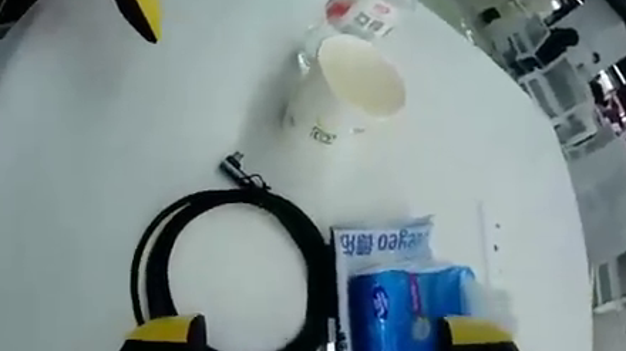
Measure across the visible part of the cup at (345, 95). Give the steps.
Physical size ≈ 5.7 cm
Opposite edges: (307, 74), (386, 118)
Size in the image = √((386 - 307)² + (118 - 74)²) = 90 px
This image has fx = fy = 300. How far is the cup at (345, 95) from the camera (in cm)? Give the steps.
Depth = focal length × physical size / size in the image = 300 × 5.7 / 90 = 19.0 cm
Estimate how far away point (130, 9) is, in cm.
13.6
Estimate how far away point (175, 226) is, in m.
0.168
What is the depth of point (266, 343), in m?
0.178
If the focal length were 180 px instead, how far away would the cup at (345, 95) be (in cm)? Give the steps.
Depth = focal length × physical size / size in the image = 180 × 5.7 / 90 = 11.4 cm
